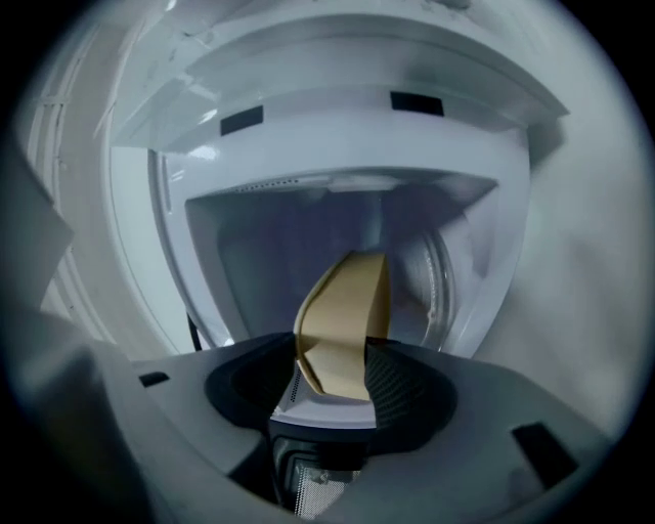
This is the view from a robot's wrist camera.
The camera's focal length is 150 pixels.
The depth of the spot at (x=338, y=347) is 8.5 centimetres.
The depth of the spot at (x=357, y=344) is 8.3 centimetres.
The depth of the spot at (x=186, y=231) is 7.9 centimetres.
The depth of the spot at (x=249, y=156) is 7.7 centimetres.
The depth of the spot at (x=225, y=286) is 10.7 centimetres.
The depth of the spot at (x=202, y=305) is 10.0 centimetres.
